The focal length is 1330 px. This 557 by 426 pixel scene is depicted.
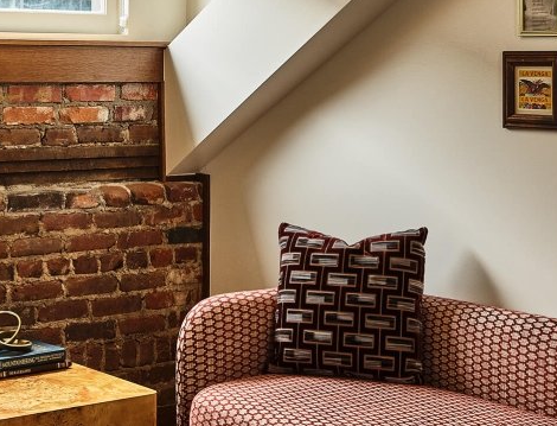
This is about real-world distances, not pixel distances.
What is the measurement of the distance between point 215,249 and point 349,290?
1107mm

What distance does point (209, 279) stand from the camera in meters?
4.84

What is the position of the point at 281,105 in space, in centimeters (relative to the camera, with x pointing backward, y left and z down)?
(-457, -1, -37)

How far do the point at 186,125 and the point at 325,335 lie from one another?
3.72 ft

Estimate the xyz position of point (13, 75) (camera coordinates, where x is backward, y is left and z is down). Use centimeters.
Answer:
(-430, 86, -45)

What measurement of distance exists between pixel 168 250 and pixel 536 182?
1488 millimetres

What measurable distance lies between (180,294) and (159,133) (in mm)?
587

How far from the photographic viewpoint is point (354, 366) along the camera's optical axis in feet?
12.5

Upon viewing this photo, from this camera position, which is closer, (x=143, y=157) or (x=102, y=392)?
(x=102, y=392)

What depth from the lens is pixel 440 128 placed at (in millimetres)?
4024

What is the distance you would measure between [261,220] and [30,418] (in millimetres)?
1442

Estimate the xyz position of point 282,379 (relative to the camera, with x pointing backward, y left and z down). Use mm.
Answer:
(-3828, -11, 477)

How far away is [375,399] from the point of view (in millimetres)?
3587

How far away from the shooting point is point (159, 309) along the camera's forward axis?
4.73m

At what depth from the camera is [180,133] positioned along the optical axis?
15.3 ft

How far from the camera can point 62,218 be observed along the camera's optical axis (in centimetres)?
446

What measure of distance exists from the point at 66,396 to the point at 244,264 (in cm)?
127

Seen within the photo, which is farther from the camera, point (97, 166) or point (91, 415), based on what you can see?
point (97, 166)

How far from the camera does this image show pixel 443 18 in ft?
13.1

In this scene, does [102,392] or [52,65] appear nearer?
[102,392]

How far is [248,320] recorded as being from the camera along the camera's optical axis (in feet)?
12.8
